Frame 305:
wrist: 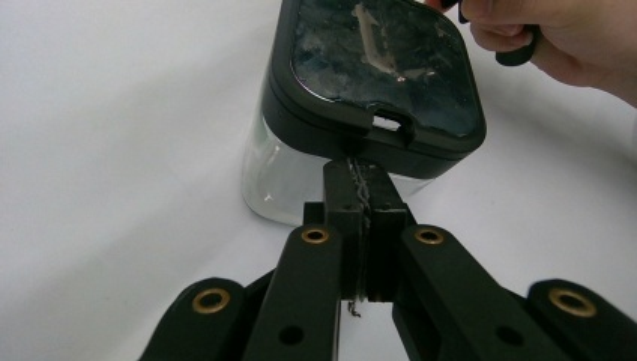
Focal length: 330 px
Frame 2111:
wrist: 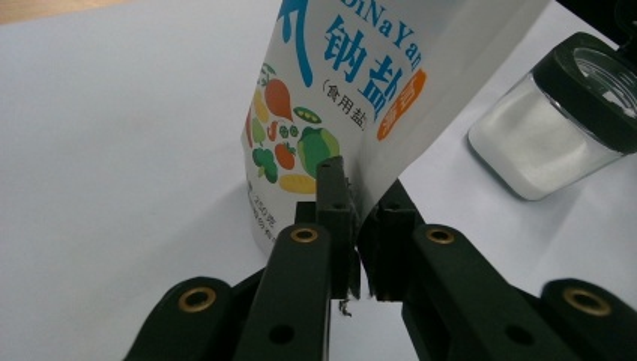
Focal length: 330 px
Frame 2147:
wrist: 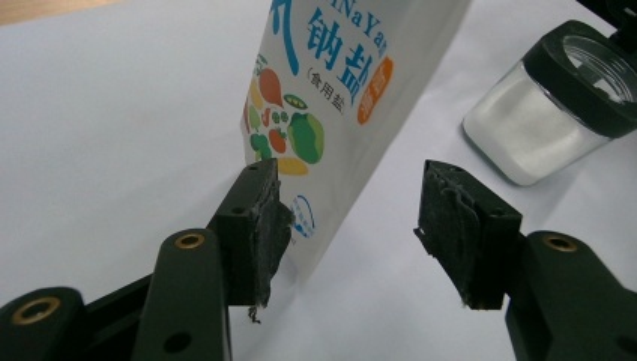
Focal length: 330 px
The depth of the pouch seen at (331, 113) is 4 in.
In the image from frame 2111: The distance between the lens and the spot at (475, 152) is 10 in.
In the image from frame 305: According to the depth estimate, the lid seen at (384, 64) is 5 in from the camera.
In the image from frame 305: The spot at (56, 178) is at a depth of 6 in.
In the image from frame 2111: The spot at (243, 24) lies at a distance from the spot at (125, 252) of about 7 in.
